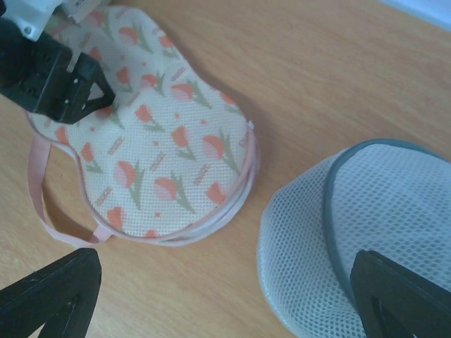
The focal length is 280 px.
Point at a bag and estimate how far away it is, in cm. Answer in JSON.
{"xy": [166, 158], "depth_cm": 29.5}
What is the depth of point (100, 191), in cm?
29.0
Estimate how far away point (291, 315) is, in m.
0.18
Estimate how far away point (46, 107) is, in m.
0.25
